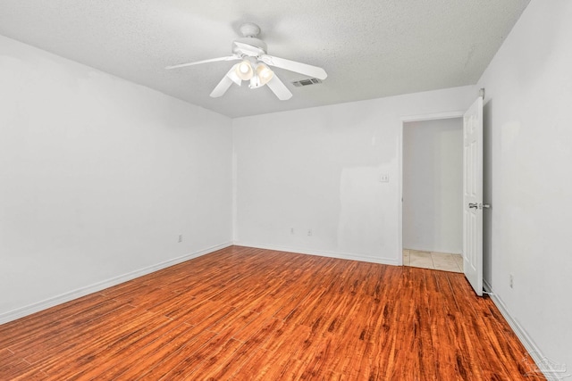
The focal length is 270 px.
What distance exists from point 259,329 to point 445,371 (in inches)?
52.6

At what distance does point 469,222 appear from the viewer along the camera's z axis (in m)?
3.20

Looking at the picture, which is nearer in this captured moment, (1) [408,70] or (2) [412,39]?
(2) [412,39]

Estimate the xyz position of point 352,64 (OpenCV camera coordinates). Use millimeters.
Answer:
(712, -1347, 2869)

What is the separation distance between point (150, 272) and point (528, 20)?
15.1ft

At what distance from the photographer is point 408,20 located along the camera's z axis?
208 centimetres

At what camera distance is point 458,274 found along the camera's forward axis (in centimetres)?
357

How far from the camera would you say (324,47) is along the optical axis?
8.21 ft

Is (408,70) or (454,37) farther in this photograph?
(408,70)

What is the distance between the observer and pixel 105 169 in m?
3.11

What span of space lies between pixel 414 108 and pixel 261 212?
305 centimetres

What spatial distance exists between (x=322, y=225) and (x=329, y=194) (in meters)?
0.53

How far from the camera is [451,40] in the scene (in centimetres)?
239

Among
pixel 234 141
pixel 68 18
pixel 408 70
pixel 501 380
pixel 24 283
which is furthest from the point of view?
pixel 234 141

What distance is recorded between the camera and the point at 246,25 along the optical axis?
6.88ft

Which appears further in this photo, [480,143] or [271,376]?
[480,143]

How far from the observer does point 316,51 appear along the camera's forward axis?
257 centimetres

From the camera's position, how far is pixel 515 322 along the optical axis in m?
2.13

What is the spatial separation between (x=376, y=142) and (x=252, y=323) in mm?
3113

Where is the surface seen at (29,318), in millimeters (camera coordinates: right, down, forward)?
(-2288, 1146, 2391)

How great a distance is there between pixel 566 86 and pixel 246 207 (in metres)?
4.45

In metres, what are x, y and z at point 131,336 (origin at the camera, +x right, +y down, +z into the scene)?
(-1.21, 1.15, 2.11)

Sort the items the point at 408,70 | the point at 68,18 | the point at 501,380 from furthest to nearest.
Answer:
the point at 408,70
the point at 68,18
the point at 501,380
